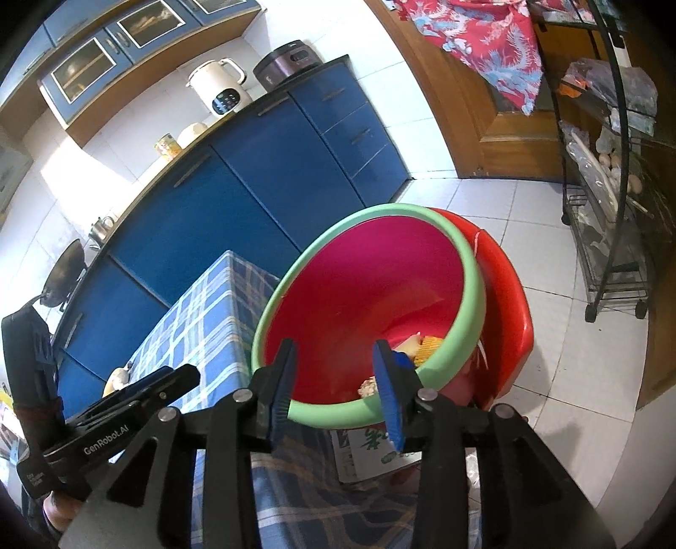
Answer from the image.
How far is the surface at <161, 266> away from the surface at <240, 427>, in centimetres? about 80.3 centimetres
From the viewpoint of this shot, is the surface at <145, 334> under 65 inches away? yep
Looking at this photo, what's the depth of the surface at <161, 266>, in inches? about 26.5 inches
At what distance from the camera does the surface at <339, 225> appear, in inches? about 13.1 inches
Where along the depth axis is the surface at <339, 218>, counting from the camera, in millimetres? about 1088 millimetres
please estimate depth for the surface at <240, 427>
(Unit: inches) about 2.4 inches
